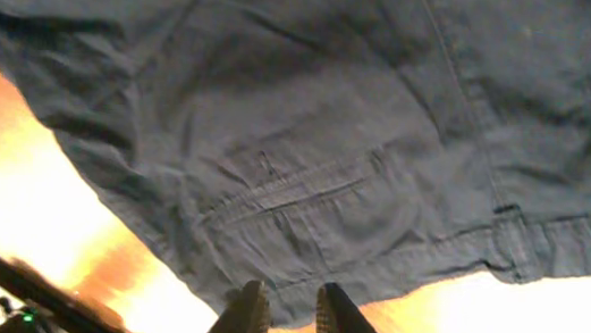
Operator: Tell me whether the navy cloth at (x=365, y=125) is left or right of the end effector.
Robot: right
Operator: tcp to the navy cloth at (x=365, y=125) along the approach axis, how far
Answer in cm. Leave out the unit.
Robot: 13.8
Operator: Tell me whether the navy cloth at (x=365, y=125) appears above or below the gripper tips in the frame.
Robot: above
